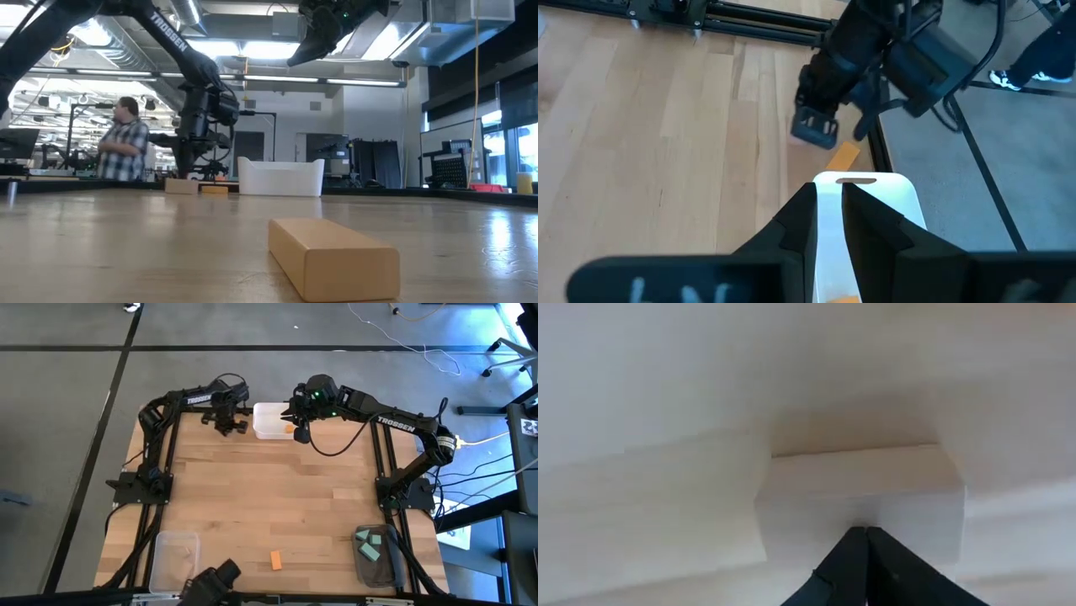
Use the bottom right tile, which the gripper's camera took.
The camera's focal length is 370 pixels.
Q: Tell me the distance from the viewpoint to the pale tan block at (860, 490). Report lengths in inches.
A: 4.4
Q: What depth does the camera see the surface at (1028, 341) at? Report lengths in inches.
A: 4.4
Q: How much distance lies between the pale tan block at (860, 490) and the surface at (959, 425), point to point? Report lengths in inches.
A: 1.7
Q: Guess how far the surface at (703, 317) is from the lens. Report lengths in inches.
A: 4.6
